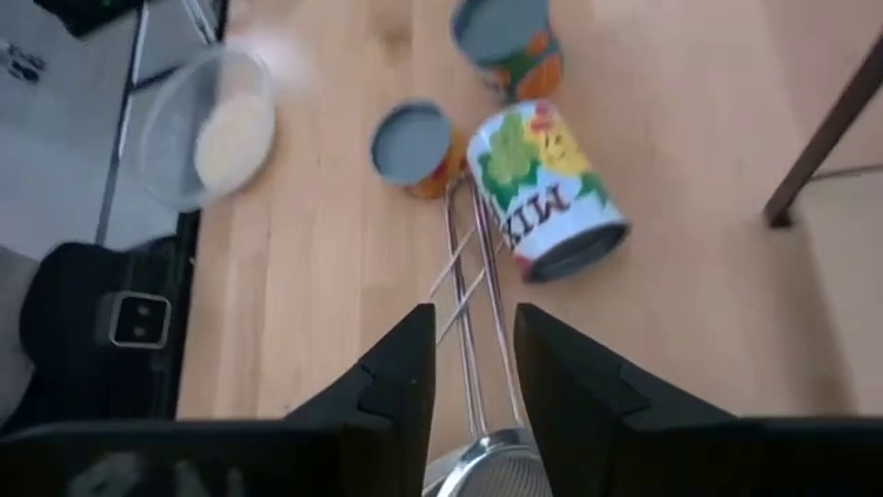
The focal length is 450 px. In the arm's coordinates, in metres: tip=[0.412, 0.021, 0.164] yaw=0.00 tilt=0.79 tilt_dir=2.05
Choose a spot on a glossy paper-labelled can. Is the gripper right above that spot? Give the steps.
Glossy paper-labelled can: pixel (559, 220)
Spot straight below the gripper: (586, 364)
Offset right in the picture ≈ 0.002 m
Offset up in the picture ≈ 0.066 m
Picture right, in the arm's axes = (cos(yaw), sin(yaw)) = (cos(0.00), sin(0.00)) = (1.000, 0.000)
Picture up, in the arm's axes = (-sin(yaw), cos(yaw)) = (0.000, 1.000)
Move = offset right × picture right + offset up × picture up = 0.002 × (1.000, 0.000) + 0.066 × (0.000, 1.000) = (0.002, 0.066) m
New position = tip + move = (0.412, 0.021) + (0.002, 0.066) = (0.414, 0.087) m
Length of the move = √(0.002² + 0.066²) = 0.066 m
Lined up (within 0.02 m)? 0.066 ≥ 0.02, so no
